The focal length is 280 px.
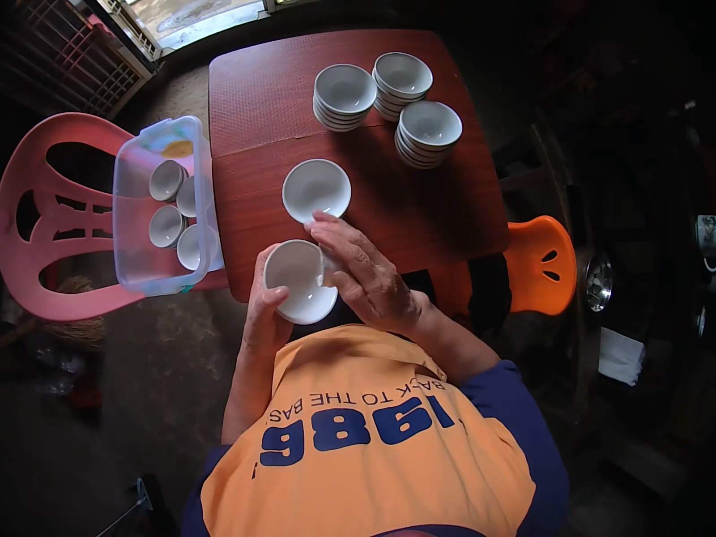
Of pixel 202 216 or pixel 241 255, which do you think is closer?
pixel 202 216

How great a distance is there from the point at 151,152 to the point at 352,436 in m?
0.66

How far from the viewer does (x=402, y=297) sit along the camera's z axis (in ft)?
0.94

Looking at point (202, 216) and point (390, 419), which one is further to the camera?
point (202, 216)

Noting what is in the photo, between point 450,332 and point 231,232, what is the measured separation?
39.7 cm

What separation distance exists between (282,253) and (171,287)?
24.9 centimetres

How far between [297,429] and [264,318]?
0.419 ft

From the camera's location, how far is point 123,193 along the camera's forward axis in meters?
0.43

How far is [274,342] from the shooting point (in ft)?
1.09

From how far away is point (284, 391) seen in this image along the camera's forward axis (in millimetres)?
304

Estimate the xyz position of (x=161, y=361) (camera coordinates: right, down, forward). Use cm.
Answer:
(-83.0, 41.3, 90.9)

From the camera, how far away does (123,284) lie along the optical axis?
384 millimetres

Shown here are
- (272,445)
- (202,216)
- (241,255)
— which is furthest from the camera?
(241,255)

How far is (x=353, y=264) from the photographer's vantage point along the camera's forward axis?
0.815ft

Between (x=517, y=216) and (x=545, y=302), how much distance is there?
419mm

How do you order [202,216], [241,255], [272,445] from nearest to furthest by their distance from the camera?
[272,445]
[202,216]
[241,255]

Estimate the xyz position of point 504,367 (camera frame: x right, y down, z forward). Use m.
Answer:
(0.224, 0.147, 0.354)

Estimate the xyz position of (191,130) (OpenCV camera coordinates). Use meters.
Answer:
(-0.300, -0.258, 0.392)

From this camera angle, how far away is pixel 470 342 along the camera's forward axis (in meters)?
0.34

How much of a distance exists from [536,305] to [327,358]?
66.8 cm

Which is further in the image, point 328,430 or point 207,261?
point 207,261

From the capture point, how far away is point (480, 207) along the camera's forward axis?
494mm

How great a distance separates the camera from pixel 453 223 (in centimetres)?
49.0
